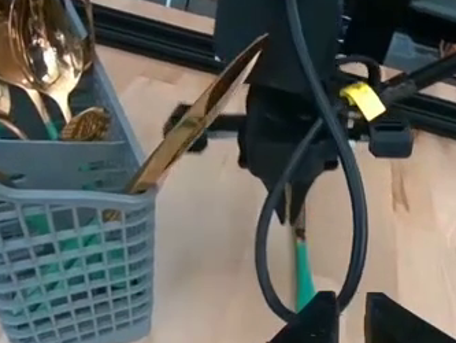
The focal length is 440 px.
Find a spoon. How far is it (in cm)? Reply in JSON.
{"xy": [47, 44], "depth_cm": 27.9}
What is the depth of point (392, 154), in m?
0.318
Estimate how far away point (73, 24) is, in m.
0.292
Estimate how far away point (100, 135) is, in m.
0.259
